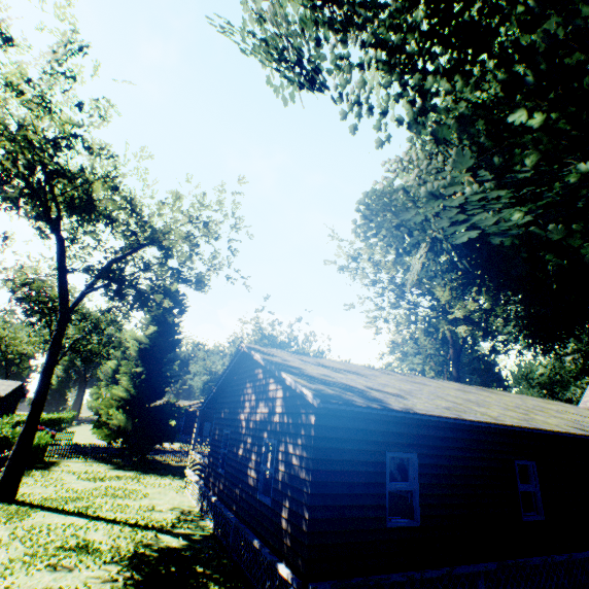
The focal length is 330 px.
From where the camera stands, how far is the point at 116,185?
62.3 ft

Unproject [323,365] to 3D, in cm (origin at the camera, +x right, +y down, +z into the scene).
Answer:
(107, 255, 1183)

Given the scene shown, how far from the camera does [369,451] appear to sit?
26.4 feet

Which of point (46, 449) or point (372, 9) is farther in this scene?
point (46, 449)

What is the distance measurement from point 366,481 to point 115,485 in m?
17.4

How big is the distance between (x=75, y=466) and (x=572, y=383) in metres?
81.2

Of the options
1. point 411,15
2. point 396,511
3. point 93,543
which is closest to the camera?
point 411,15

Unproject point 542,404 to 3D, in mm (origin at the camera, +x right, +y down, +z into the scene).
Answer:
(12411, 5506, 16226)

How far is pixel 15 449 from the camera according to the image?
1475 cm

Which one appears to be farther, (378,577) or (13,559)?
(13,559)

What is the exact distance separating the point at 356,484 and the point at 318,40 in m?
10.3

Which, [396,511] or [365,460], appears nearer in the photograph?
[365,460]

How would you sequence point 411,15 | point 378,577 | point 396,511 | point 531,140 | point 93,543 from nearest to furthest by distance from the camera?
point 531,140 < point 378,577 < point 411,15 < point 93,543 < point 396,511

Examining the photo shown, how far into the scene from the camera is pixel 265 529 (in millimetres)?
8653

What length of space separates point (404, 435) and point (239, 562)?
20.7ft

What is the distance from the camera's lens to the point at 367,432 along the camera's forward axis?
322 inches

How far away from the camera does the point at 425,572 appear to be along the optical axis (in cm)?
764

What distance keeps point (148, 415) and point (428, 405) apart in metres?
25.3

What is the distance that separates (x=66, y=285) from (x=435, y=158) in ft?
64.2

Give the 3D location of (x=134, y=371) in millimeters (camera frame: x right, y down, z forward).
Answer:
(-13688, 6613, 28628)

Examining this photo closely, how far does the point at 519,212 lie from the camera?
6.65 m

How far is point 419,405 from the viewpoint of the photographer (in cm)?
829

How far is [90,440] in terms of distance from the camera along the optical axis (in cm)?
4360
